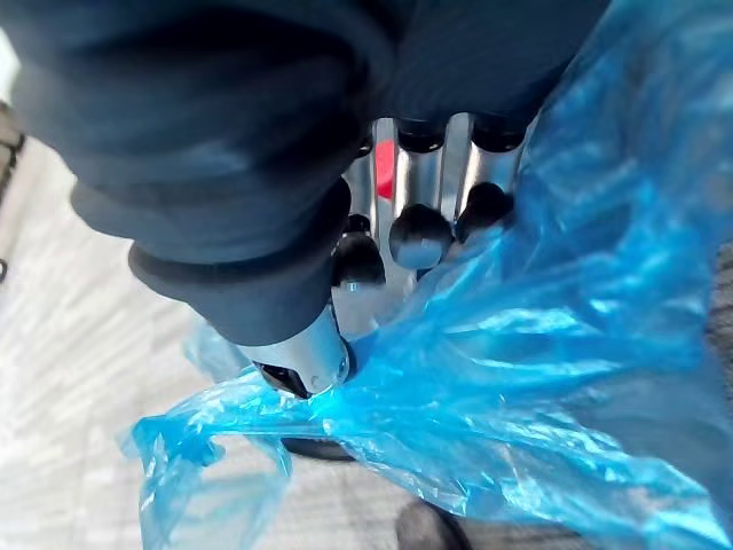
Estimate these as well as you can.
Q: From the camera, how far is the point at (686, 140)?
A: 125 millimeters
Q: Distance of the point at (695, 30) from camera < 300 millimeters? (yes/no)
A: yes
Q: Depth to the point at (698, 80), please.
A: 122 millimeters
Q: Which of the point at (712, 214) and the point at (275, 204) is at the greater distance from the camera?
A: the point at (712, 214)
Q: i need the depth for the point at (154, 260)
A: 69 millimeters
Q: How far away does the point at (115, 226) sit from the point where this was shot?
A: 60 millimeters
